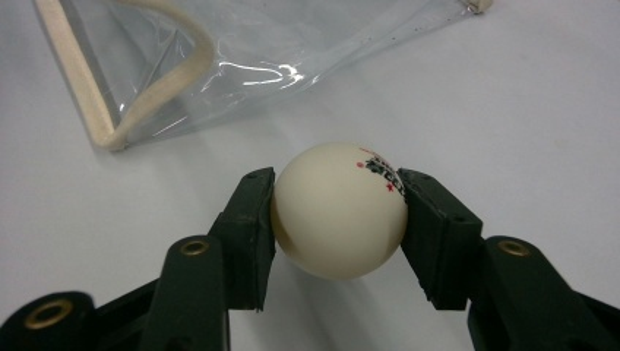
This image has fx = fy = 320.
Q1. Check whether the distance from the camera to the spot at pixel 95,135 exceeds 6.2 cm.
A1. Yep.

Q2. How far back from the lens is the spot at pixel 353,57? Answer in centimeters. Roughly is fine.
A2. 19 cm.

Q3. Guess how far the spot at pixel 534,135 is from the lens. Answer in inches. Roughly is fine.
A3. 7 in.

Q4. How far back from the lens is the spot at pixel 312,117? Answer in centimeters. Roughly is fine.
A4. 17 cm.

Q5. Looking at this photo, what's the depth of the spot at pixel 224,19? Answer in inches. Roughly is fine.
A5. 8 in.

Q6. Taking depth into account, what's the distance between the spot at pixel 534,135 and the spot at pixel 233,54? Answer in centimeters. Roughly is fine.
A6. 17 cm.

